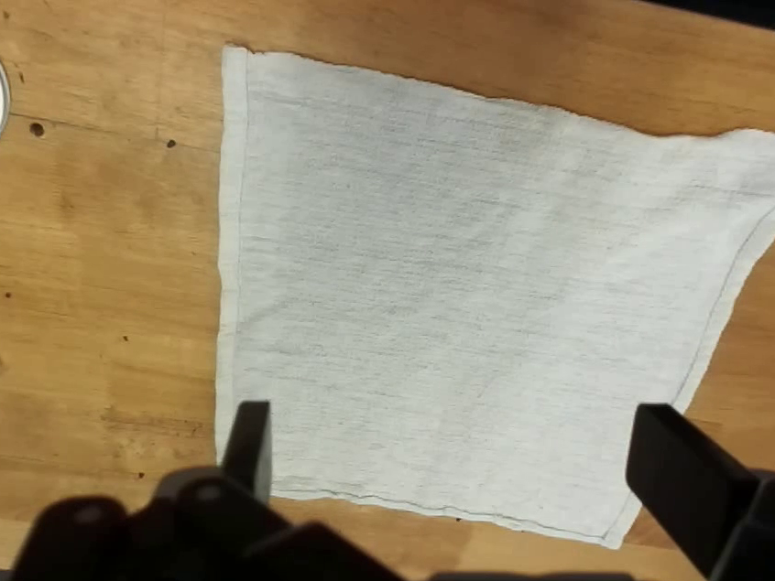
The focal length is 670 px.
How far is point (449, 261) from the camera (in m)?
0.51
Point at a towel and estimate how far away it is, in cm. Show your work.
Location: (470, 274)
Endpoints: (218, 264), (715, 345)
Span in pixels = √((715 − 218)² + (345 − 264)²) = 504 px
Real span ≈ 41.0 cm
Distance = focal length × real span / span in pixels = 670 × 41.0 / 504 = 54.5 cm
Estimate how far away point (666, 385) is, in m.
0.57
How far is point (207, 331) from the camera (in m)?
0.55
